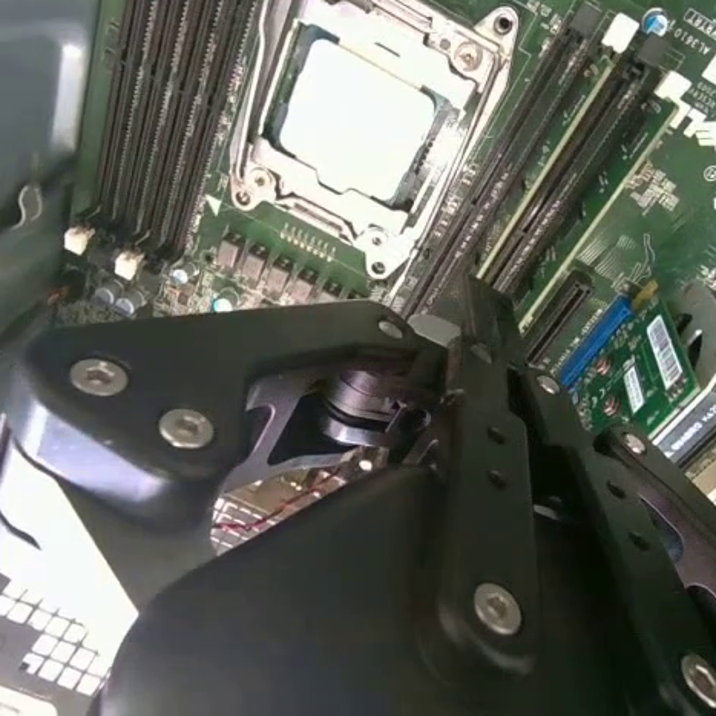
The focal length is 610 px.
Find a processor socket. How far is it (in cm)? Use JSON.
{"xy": [371, 91], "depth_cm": 19.1}
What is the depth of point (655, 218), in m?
0.209
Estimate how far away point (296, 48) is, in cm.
18.9
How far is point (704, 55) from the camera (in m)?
0.180
